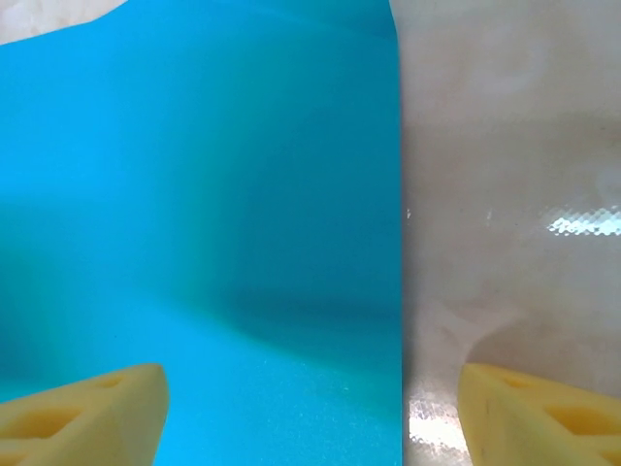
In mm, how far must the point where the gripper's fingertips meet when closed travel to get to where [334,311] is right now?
18

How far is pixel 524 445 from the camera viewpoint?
0.066 meters

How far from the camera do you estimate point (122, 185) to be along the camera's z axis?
0.391ft

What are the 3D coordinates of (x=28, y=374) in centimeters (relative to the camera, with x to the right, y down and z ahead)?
(-11.1, 5.4, 14.8)

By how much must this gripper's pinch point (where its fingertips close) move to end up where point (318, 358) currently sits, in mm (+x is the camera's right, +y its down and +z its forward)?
(2, -2, 11)

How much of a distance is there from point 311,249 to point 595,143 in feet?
0.217

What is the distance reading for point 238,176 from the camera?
105 mm

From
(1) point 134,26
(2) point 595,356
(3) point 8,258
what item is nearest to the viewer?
(2) point 595,356

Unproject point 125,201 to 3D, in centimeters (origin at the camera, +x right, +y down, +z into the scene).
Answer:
(-5.8, -1.1, 12.0)

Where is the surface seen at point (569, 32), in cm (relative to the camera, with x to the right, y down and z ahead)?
(5.2, -4.1, 7.5)

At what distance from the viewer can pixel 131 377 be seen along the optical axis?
81 millimetres

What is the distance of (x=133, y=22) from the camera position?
0.110 metres

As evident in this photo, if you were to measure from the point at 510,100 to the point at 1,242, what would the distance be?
0.173 m

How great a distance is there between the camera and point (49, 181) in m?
0.130

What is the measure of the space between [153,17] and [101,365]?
0.115 metres

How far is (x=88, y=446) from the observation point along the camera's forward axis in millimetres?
63

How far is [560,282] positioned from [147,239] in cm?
11.2

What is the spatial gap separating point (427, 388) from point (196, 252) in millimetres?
74

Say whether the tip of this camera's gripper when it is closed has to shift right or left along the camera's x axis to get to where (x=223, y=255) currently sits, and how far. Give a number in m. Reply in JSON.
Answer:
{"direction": "left", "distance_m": 0.026}

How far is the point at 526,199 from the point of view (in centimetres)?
8.2

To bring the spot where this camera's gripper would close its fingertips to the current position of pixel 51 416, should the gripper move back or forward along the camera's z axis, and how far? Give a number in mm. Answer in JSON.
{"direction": "back", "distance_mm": 23}

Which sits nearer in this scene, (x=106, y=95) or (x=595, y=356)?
(x=595, y=356)

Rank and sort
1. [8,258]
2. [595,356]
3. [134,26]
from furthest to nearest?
[8,258] > [134,26] > [595,356]

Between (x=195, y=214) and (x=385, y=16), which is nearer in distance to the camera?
(x=385, y=16)

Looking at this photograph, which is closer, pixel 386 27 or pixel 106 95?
pixel 386 27

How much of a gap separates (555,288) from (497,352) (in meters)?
0.020

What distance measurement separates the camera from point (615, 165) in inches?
2.99
